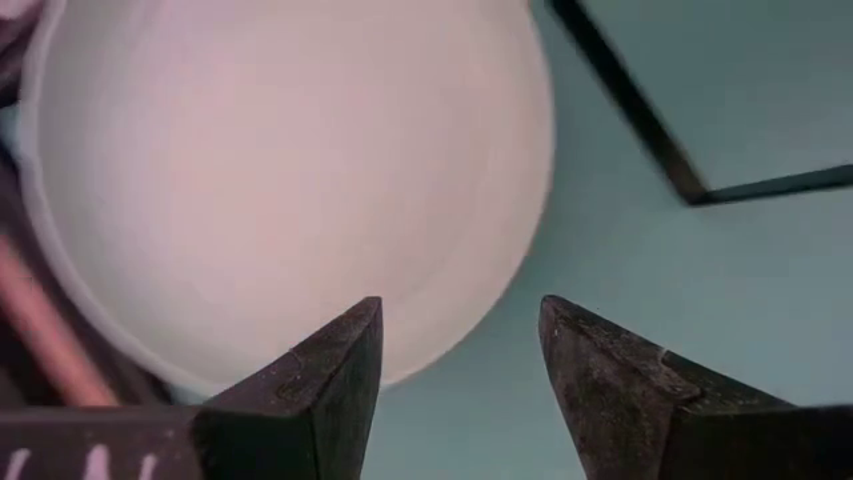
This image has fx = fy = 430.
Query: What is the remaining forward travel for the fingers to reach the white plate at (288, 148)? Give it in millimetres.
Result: about 82 millimetres
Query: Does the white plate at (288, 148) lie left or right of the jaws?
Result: left
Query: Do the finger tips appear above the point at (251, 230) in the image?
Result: no
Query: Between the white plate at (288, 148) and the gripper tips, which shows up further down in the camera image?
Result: the gripper tips
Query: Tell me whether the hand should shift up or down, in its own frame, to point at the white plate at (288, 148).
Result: up
